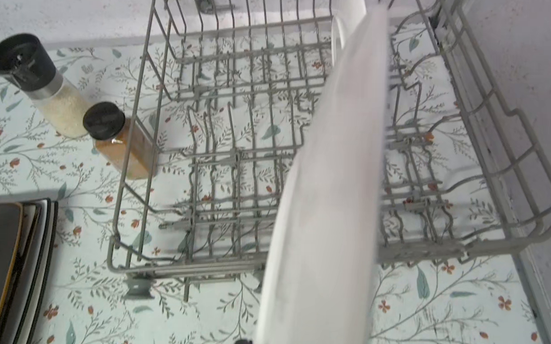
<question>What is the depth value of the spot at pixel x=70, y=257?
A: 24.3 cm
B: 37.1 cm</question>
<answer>B</answer>
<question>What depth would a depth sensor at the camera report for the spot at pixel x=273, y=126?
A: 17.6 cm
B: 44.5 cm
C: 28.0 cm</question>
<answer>B</answer>
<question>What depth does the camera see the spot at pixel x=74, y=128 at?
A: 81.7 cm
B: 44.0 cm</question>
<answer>B</answer>
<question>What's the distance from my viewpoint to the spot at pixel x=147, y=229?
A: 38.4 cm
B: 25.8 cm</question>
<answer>A</answer>
